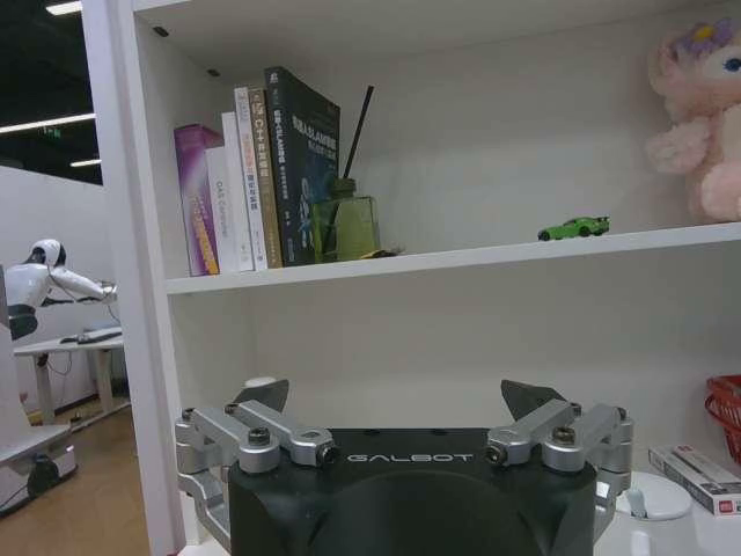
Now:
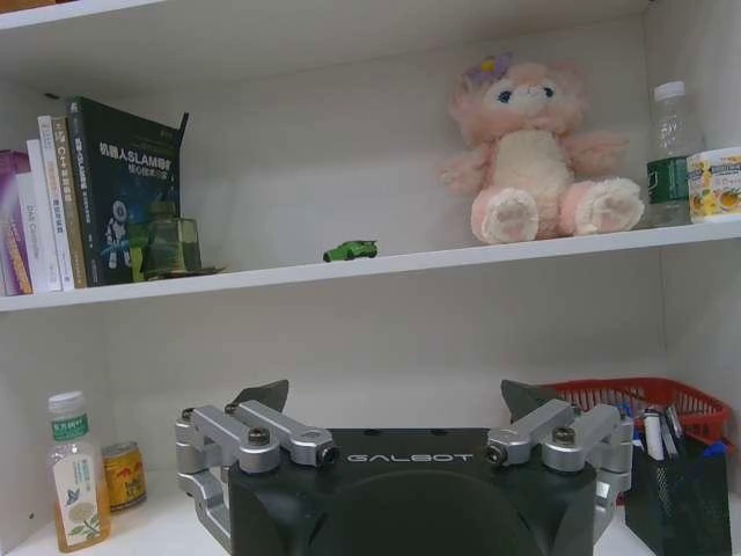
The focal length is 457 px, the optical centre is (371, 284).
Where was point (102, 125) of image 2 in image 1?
[294, 98]
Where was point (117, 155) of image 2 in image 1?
[302, 130]
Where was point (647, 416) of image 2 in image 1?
out of view
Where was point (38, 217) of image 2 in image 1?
[230, 193]
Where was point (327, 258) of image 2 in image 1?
[544, 237]
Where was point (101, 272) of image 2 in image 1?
[297, 251]
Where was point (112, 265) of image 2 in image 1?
[304, 244]
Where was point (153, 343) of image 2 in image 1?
[304, 330]
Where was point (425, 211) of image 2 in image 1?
[606, 192]
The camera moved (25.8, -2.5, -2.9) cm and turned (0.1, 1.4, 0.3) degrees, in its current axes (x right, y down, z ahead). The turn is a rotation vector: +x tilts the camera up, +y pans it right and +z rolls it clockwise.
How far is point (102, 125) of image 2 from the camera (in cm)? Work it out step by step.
Match in image 1: (294, 98)
Lens distortion: small
Corrected for the turn = (294, 98) rotated by (-0.1, -1.4, -0.3) degrees = (282, 99)
Parallax in x = 282 - 102 = 180 px
Pixels from centre = 282 - 371 = -89 px
Depth = (focal length * move right - pixels from centre * move ahead) / parallax = (457 * 25.8 - (-89) * (-2.9)) / 180 = (11790.6 - 258.1) / 180 = 11532.5 / 180 = 64.1 cm
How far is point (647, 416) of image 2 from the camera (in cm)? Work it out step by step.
Match in image 1: out of view, so can't triangulate
Depth by eye: about 52.6 cm
